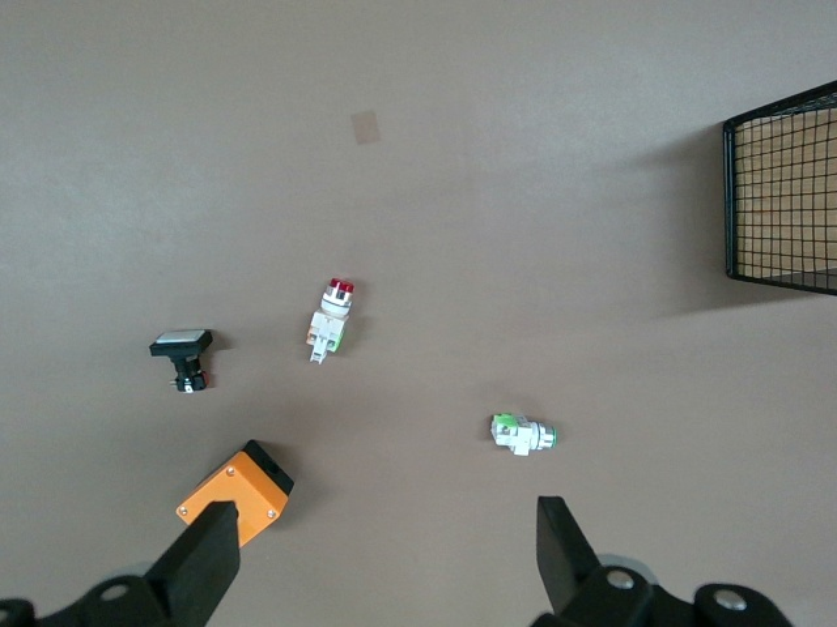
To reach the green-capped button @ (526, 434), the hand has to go right.
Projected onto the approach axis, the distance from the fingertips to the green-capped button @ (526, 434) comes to 33.5 cm.
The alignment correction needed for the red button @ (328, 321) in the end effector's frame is 8.1 cm left and 3.1 cm up.
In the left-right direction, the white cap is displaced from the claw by 22.5 cm left.
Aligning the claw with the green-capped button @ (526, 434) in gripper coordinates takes 11.3 cm right and 8.2 cm down.
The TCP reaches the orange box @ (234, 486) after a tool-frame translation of 17.0 cm left, 12.5 cm down and 30.8 cm forward.
